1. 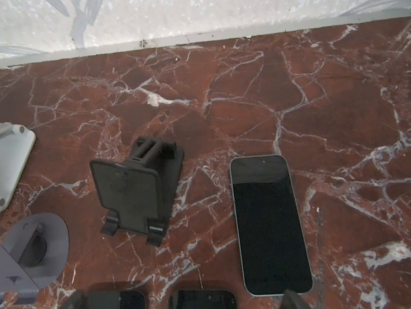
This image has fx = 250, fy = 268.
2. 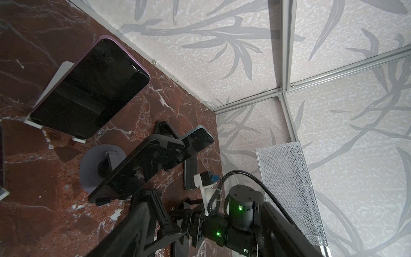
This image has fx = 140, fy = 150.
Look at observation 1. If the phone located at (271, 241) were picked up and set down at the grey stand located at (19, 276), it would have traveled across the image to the left.
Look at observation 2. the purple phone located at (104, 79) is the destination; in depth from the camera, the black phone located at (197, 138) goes closer
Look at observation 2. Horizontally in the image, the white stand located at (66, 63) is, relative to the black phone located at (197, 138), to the left.
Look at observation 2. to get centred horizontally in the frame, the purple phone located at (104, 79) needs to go right.
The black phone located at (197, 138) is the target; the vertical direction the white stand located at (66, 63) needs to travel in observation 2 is down.
